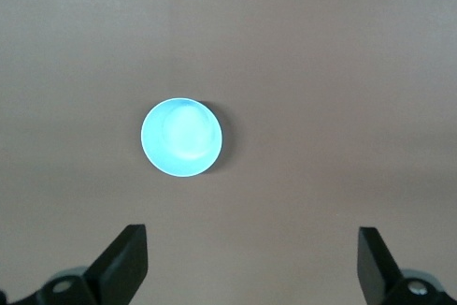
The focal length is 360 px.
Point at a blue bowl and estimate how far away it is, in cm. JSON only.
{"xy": [182, 137], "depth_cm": 57.6}
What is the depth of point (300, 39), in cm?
55.6
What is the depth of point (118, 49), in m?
0.56
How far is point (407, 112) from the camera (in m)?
0.57
